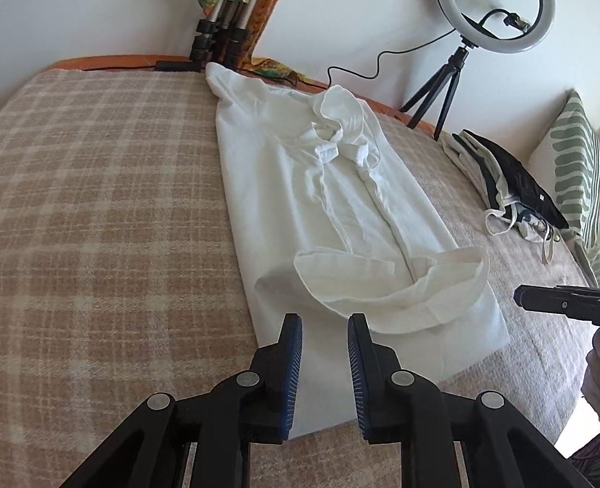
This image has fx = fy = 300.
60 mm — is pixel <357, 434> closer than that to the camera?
no
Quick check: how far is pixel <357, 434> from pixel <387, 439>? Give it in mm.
95 mm
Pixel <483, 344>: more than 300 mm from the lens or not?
no
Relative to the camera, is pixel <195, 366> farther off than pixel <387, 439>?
yes
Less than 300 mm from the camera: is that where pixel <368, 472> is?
yes
